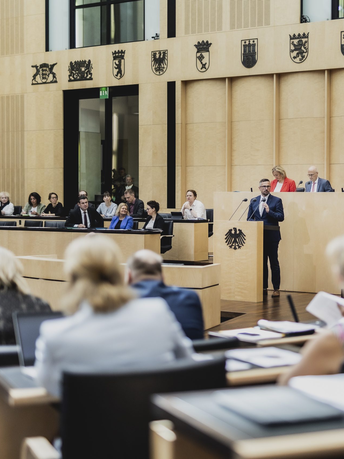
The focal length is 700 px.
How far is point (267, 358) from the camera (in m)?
2.738
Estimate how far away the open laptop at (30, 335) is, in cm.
278.7
